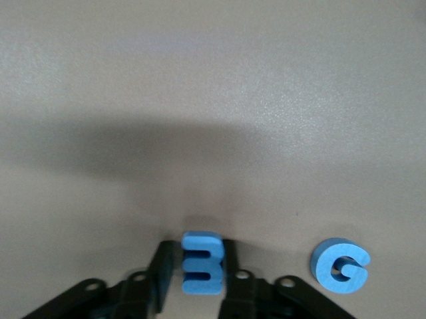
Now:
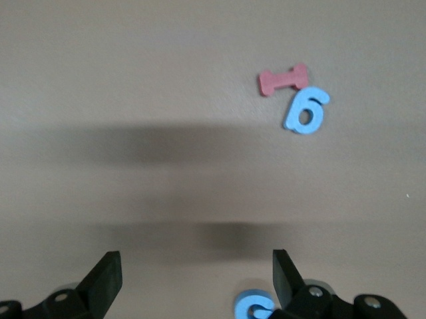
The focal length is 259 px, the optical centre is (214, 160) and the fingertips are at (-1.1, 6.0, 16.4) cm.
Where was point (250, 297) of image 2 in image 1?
[339, 246]
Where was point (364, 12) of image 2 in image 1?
out of view
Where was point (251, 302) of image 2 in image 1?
[341, 253]
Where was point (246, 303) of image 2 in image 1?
[333, 254]
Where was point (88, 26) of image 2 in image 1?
out of view
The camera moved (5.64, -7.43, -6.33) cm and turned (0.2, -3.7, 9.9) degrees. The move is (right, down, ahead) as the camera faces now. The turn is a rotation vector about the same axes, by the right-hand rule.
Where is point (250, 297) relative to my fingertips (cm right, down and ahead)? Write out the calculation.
Match in image 1: (339, 246)
Lens distortion: small
With the camera's turn undone = (339, 246) rotated by (-0.2, 3.7, -9.9) degrees = (374, 225)
Shift in x = 374 − 250 = 124 px
Pixels from centre = 374 − 214 = 160 px
Depth = (focal length × move right − pixels from centre × move ahead) ÷ shift = (259 × 5.64 − 160 × (-6.33)) ÷ 124 = (1460.76 − (-1012.8)) ÷ 124 = 2473.56 ÷ 124 = 19.9 cm
Right of the camera ≈ 2.8 cm
Down from the camera ≈ 10.7 cm
Offset = (right, down, depth) − fingertips = (2.8, 10.7, 19.9) − (-1.1, 6.0, 16.4) = (3.9, 4.7, 3.5) cm
Would the fingertips close on that exact spot? no
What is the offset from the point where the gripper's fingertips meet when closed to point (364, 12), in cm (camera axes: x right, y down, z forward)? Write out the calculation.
Match in image 1: out of view, so can't triangulate
Depth by eye ≈ 17.8 cm
Right of the camera ≈ 10.4 cm
Down from the camera ≈ -10.4 cm
Offset = (right, down, depth) − fingertips = (10.4, -10.4, 17.8) − (-1.1, 6.0, 16.4) = (11.5, -16.4, 1.4) cm
Would the fingertips close on that exact spot? no
